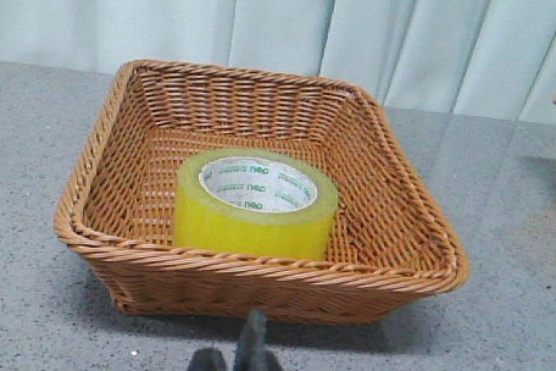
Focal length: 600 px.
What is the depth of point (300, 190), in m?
0.426
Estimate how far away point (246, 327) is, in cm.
11.9
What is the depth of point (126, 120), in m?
0.508
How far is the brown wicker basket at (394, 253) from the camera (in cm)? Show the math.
True size ≈ 24.2 cm
Edge pixels: (69, 183), (434, 202)
Size in the image = √((434 - 69)² + (202 - 183)²) = 365 px
Distance = focal length · true size / size in the image = 600 · 24.2 / 365 = 39.8 cm
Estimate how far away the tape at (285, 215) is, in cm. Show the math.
True size ≈ 10.4 cm
Edge pixels: (175, 195), (336, 209)
Size in the image = √((336 - 175)² + (209 - 195)²) = 162 px
Distance = focal length · true size / size in the image = 600 · 10.4 / 162 = 38.5 cm
